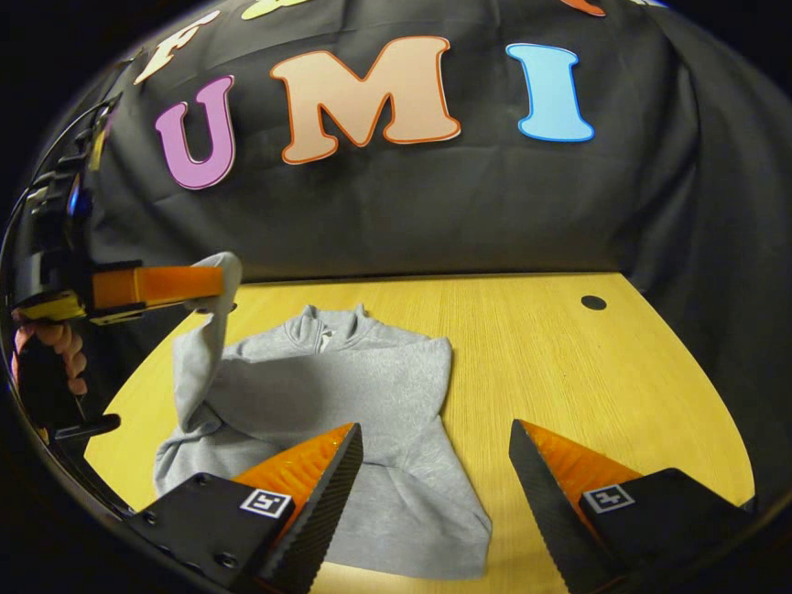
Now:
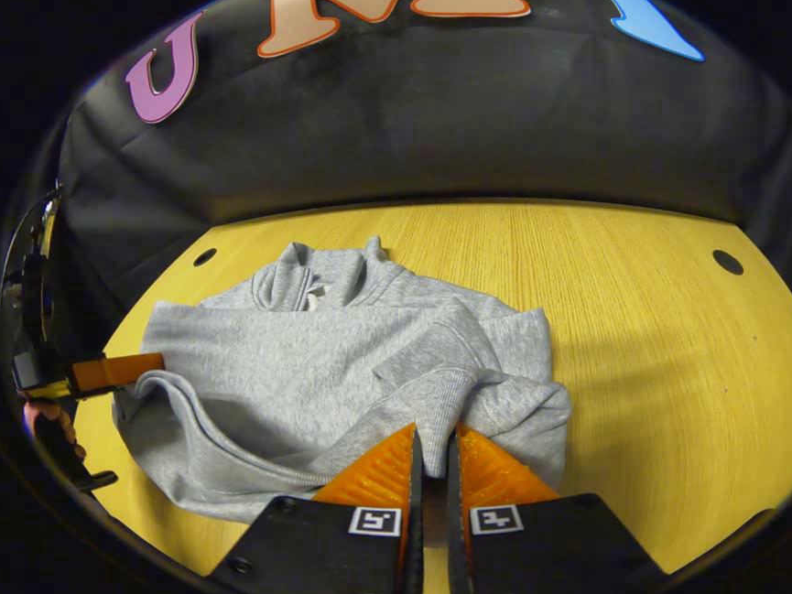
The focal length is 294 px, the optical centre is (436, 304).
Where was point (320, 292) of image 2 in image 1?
[329, 334]
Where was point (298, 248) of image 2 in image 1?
[311, 308]
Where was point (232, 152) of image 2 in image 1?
[254, 230]
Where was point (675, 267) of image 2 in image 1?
[545, 311]
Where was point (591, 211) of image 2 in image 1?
[495, 280]
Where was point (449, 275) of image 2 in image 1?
[402, 324]
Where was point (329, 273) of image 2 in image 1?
[333, 323]
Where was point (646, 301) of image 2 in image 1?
[515, 332]
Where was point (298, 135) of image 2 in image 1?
[306, 228]
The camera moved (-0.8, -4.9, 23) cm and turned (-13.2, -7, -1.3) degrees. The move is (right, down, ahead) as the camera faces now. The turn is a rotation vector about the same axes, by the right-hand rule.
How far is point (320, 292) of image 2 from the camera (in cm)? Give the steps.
Match in image 1: (329, 334)
Lens distortion: small
With the camera's turn undone = (329, 334) rotated by (13.2, 7, 1.3) degrees = (368, 264)
Shift in x = 368 − 320 = 48 px
Pixels from centre = 368 − 436 = -68 px
Depth = (focal length × move right − pixels from centre × move ahead) / shift = (294 × (-0.8) − (-68) × 23) / 48 = (-235.2 − (-1564)) / 48 = 1328.8 / 48 = 27.7 cm
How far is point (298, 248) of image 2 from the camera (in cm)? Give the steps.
Match in image 1: (311, 308)
Lens distortion: too large to triangulate
Depth ≈ 31.4 cm
